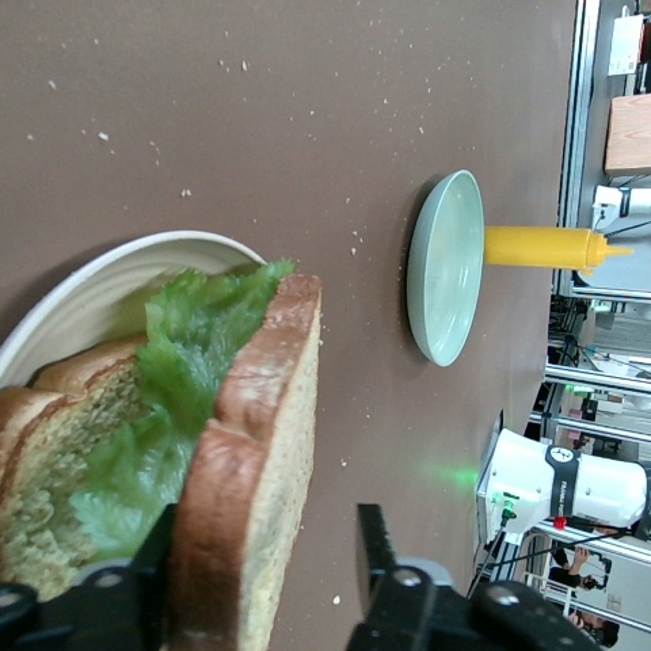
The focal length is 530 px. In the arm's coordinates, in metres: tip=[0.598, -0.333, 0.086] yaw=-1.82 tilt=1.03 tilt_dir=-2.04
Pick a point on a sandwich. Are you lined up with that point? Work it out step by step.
Sandwich: pixel (189, 412)
Where the gripper would land if lowered straight down: (134, 474)
Offset right in the image ≈ 0.020 m
Offset up in the image ≈ 0.020 m
Image right, in the arm's axes = (cos(yaw), sin(yaw)) = (cos(-1.82), sin(-1.82)) = (-0.247, -0.969)
Image up, in the arm's axes = (-sin(yaw), cos(yaw)) = (0.969, -0.247)
Move = offset right * image right + offset up * image up = 0.020 * (-0.247, -0.969) + 0.020 * (0.969, -0.247) = (0.014, -0.024) m
New position = tip + move = (0.598, -0.333) + (0.014, -0.024) = (0.612, -0.357) m
Distance to move = sqrt(0.014^2 + (-0.024)^2) = 0.028 m
Lined up (within 0.02 m)? 0.028 >= 0.02, so no
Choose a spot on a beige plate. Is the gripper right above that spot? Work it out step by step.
Beige plate: pixel (95, 305)
Where the gripper would land if lowered straight down: (134, 474)
Offset right in the image ≈ 0.008 m, after correcting for the viewing angle (in raw pixels, the point is left of the landing spot)
Offset up in the image ≈ 0.062 m
Image right, in the arm's axes = (cos(yaw), sin(yaw)) = (cos(-1.82), sin(-1.82)) = (-0.247, -0.969)
Image up, in the arm's axes = (-sin(yaw), cos(yaw)) = (0.969, -0.247)
Move = offset right * image right + offset up * image up = 0.008 * (-0.247, -0.969) + 0.062 * (0.969, -0.247) = (0.058, -0.023) m
New position = tip + move = (0.598, -0.333) + (0.058, -0.023) = (0.656, -0.356) m
Distance to move = sqrt(0.058^2 + (-0.023)^2) = 0.062 m
Lined up (within 0.02 m)? 0.062 >= 0.02, so no
